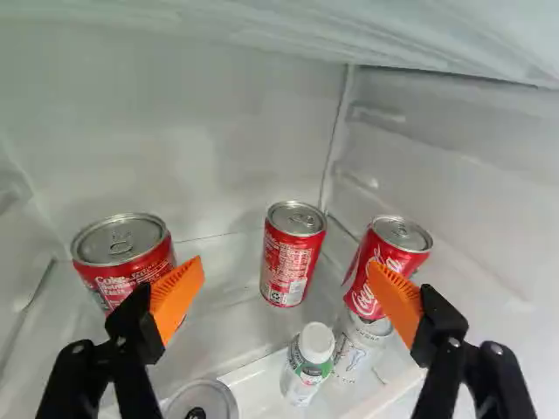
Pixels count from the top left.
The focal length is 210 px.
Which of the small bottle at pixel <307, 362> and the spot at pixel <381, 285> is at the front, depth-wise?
The spot at pixel <381, 285>

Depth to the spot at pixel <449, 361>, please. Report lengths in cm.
9.6 cm

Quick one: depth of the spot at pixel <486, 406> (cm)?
8.9 cm

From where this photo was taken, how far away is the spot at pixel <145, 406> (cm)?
7.8 cm

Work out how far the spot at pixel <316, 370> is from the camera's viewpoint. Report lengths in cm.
22.2 cm

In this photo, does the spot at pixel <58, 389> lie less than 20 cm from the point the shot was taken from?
Yep

